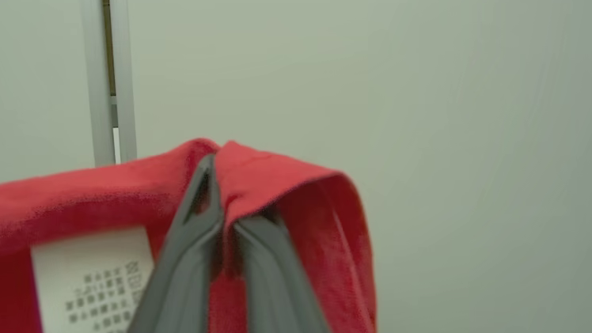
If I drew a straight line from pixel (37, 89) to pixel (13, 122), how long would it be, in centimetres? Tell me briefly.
The Euclidean distance from pixel (37, 89) to pixel (13, 122) measures 7.9 cm.
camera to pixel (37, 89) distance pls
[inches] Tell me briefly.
The estimated depth of pixel (37, 89) from the camera is 25.3 in.
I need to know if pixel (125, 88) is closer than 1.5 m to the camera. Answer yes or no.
yes
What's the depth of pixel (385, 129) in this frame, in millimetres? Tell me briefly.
Pixel (385, 129) has a depth from the camera of 776 mm.
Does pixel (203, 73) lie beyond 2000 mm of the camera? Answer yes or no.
no
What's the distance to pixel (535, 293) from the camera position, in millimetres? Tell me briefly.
The camera sees pixel (535, 293) at a depth of 898 mm.
